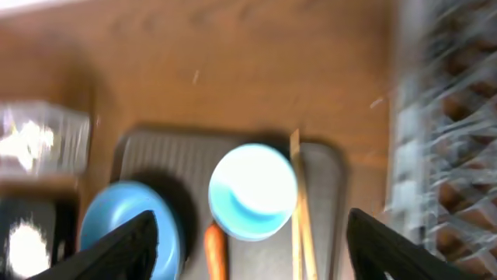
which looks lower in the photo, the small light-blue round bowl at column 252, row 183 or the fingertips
the fingertips
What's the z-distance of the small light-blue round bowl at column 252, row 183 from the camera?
36.7 cm
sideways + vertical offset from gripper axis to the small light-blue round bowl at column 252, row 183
0.8 cm to the right, 14.1 cm down
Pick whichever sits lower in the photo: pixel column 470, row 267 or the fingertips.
pixel column 470, row 267
